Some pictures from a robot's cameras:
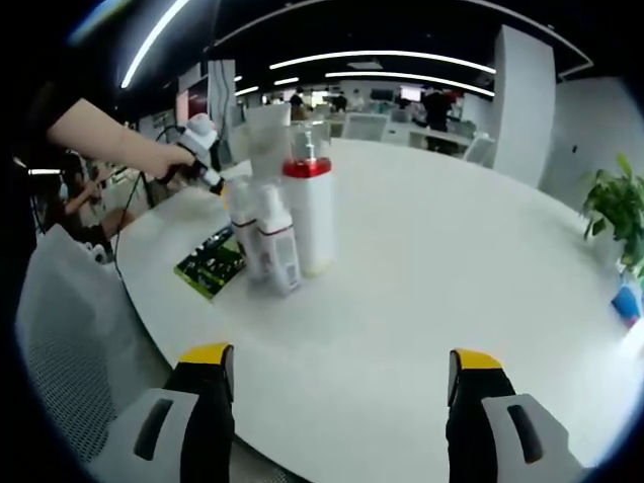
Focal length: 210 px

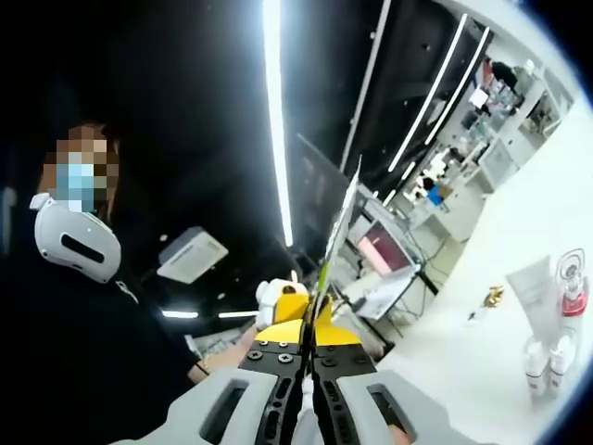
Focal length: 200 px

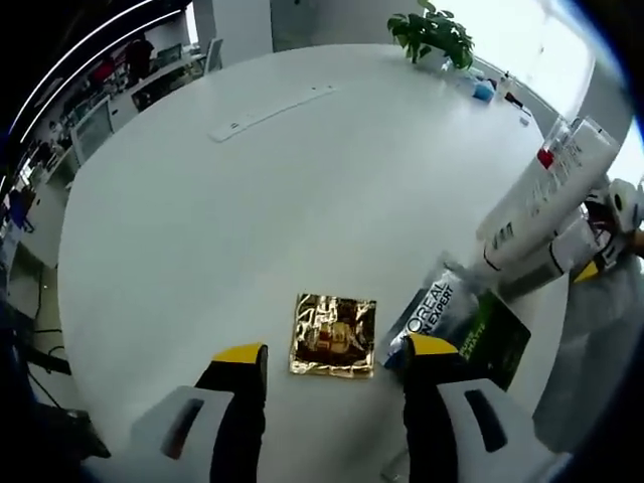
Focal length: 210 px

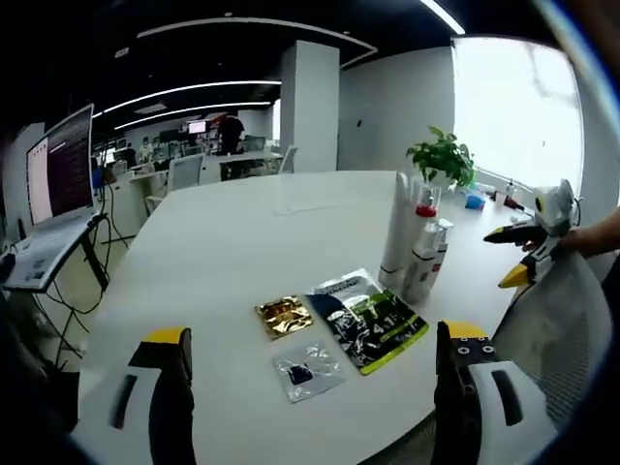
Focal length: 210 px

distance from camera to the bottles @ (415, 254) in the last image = 25 cm.
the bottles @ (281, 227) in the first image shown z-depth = 18 cm.
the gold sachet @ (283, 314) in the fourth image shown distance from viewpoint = 26 cm.
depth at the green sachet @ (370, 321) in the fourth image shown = 24 cm.
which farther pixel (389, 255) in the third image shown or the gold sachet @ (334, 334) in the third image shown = Pixel (389, 255) in the third image shown.
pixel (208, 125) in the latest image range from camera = 362 cm.
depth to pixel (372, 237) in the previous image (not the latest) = 20 cm.
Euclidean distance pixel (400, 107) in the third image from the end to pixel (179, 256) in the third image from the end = 493 cm.
